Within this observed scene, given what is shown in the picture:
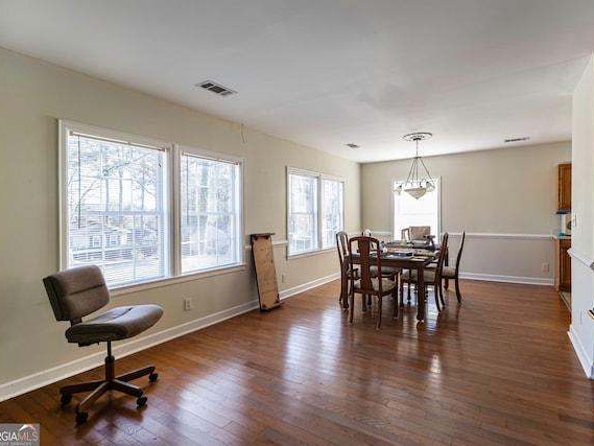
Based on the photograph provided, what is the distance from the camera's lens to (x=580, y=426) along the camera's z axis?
6.06 ft

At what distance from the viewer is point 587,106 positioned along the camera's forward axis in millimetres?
2604

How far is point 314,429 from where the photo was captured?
1.92m

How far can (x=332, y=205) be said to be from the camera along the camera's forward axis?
6522mm

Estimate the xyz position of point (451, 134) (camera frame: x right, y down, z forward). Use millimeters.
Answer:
(2368, -1358, 4765)

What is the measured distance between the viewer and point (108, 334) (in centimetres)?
215

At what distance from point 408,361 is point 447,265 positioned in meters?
3.46

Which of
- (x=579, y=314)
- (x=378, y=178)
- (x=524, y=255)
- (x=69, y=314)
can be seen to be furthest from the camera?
(x=378, y=178)

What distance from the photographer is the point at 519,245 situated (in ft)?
18.8

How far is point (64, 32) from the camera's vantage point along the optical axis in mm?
2201

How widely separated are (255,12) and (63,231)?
227 centimetres

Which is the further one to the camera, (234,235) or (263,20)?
(234,235)

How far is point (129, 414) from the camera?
84.5 inches

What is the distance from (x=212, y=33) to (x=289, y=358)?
269cm

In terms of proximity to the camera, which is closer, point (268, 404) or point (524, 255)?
point (268, 404)

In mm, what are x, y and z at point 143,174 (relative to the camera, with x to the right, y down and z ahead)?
(-1568, -493, 3299)

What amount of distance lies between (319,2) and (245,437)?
8.50ft

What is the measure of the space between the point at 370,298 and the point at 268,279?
149 cm

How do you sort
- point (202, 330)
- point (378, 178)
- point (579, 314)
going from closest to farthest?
point (579, 314) → point (202, 330) → point (378, 178)

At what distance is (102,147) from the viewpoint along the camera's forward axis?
117 inches

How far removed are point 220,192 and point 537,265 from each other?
5.64 m

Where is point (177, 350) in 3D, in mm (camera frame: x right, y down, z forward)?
(-1168, 1255, 3159)

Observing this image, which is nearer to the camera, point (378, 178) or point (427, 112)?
point (427, 112)
